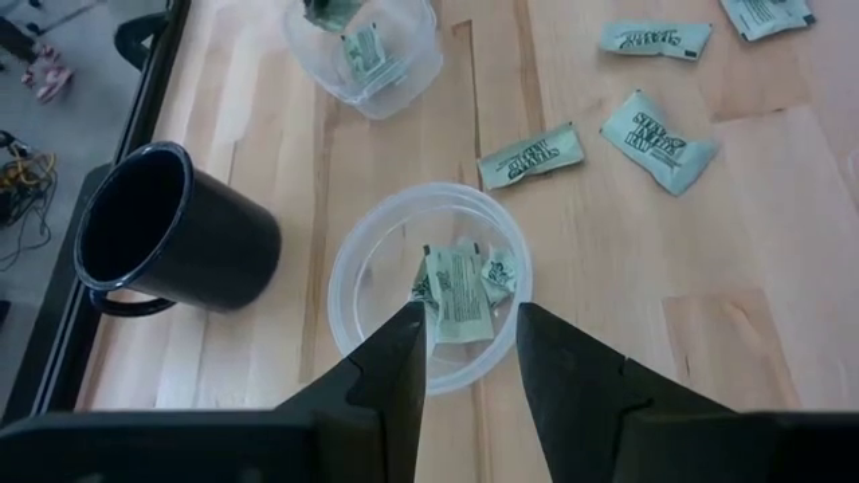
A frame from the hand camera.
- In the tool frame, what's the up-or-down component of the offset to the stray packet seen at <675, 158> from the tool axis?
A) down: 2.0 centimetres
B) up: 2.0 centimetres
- B
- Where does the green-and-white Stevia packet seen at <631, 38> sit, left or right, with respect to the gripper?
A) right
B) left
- A
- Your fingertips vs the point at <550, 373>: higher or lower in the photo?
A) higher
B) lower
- A
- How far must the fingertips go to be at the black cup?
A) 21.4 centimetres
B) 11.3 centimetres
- A
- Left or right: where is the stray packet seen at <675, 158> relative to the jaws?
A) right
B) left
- A
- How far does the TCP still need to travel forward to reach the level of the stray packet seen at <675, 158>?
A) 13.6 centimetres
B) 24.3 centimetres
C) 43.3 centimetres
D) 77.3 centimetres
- A
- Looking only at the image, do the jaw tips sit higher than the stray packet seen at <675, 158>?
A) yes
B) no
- B
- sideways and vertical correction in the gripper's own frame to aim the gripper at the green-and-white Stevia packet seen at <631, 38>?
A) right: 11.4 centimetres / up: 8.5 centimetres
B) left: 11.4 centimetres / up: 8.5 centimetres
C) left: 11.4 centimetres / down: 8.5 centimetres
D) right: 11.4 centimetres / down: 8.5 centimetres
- A
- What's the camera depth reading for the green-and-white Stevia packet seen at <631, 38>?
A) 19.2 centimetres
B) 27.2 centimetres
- B
